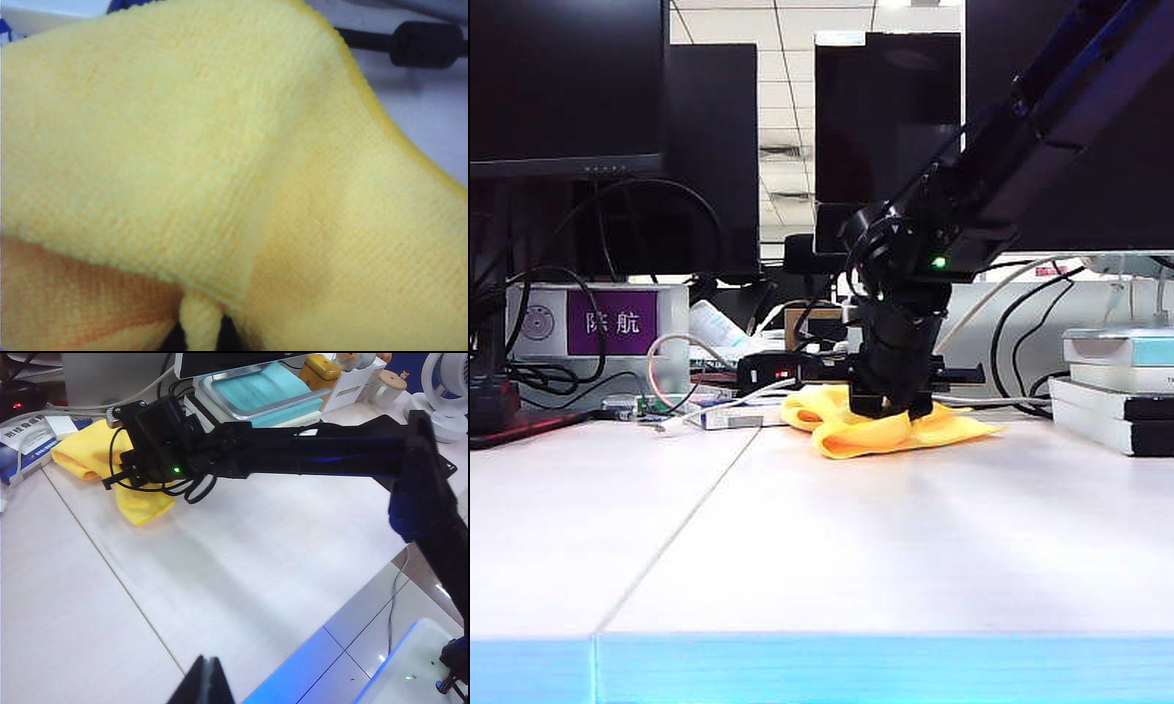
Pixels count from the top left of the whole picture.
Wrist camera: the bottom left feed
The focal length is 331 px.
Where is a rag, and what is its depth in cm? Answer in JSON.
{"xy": [143, 503], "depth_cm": 55.7}
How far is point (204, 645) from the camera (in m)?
0.468
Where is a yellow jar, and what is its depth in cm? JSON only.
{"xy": [322, 369], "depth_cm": 81.9}
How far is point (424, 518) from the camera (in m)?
0.344
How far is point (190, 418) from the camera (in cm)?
44.8
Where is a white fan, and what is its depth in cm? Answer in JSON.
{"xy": [446, 375], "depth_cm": 88.8}
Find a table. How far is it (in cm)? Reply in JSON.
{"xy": [241, 558], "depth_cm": 57.4}
